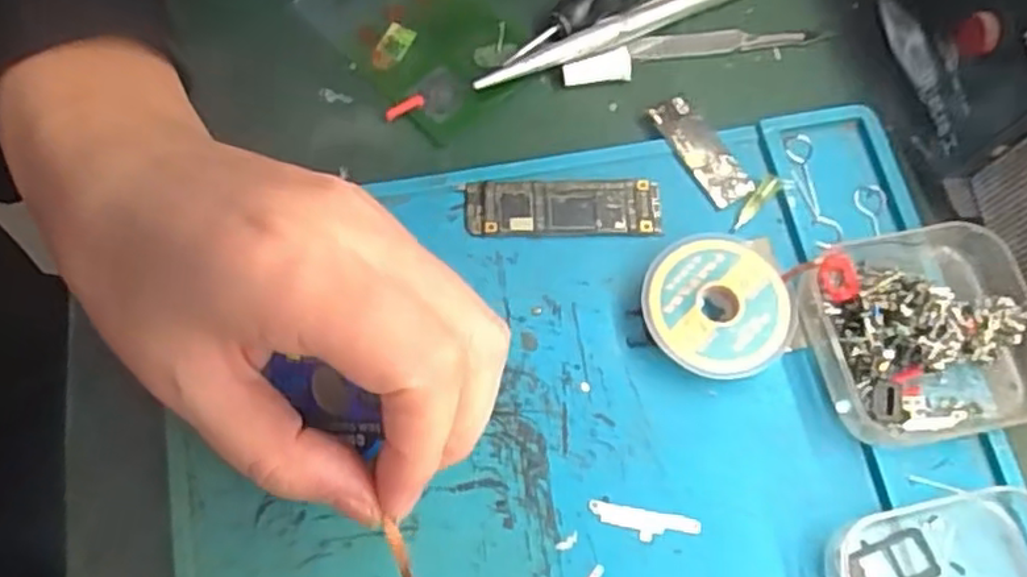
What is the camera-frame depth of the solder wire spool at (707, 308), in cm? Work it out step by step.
Opposite edges: (640, 308), (793, 309)
Physical span across the line of sight ≈ 4.8 cm
Apparent span = √((793 − 640)² + (309 − 308)²) = 153 px
Focal length ≈ 770 px
Distance from the camera = focal length × physical span ÷ apparent span = 770 × 4.8 ÷ 153 = 24.2 cm
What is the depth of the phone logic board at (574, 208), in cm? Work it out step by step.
Opposite edges: (463, 208), (660, 208)
Physical span across the line of sight ≈ 6.6 cm
Apparent span = 660 − 463 = 197 px
Distance from the camera = focal length × physical span ÷ apparent span = 770 × 6.6 ÷ 197 = 25.8 cm
